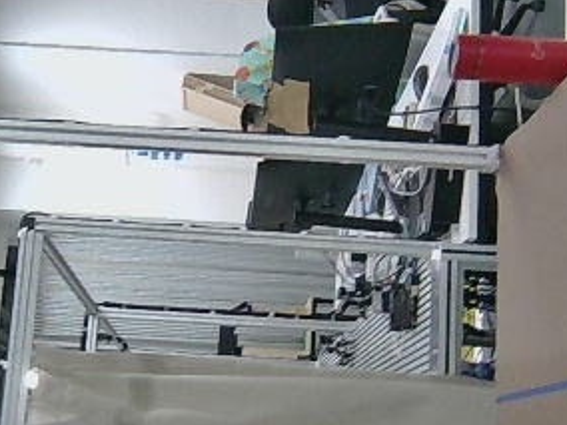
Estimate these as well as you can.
- Depth-wise, which is further back, point [450, 284] or point [482, 48]?
= point [450, 284]
- What's the z-distance of point [120, 358] from the camera (feet)? Just the number.
= 6.5
- Less than 3 feet between the lens and point [518, 230]? (Y/N)
= N
- Tell me the distance between the camera and point [502, 248]. Measure in feet. Just the number.
= 4.9
- What's the camera's distance to point [102, 132] (feet)? Just the number.
= 4.9
- Tell me if point [380, 82] is beyond 10 feet from the camera. (Y/N)
= N
